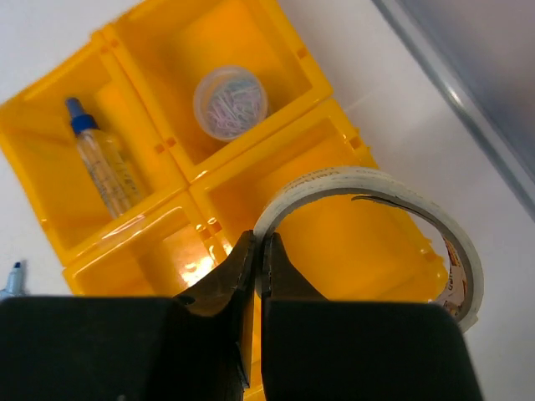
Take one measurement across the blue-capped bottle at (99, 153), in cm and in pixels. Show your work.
Real size ≈ 3.0 cm
Edges: (85, 161), (115, 146)
Apparent size = √((115 - 85)² + (161 - 146)²) = 34 px
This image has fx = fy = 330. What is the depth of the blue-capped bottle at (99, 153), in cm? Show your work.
Depth = focal length × real size / apparent size = 330 × 3.0 / 34 = 29.1 cm
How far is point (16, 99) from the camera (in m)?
0.29
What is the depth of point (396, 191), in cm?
12.0
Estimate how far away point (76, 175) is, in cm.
30.3
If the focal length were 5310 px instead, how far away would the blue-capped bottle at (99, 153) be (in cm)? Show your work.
Depth = focal length × real size / apparent size = 5310 × 3.0 / 34 = 468.5 cm
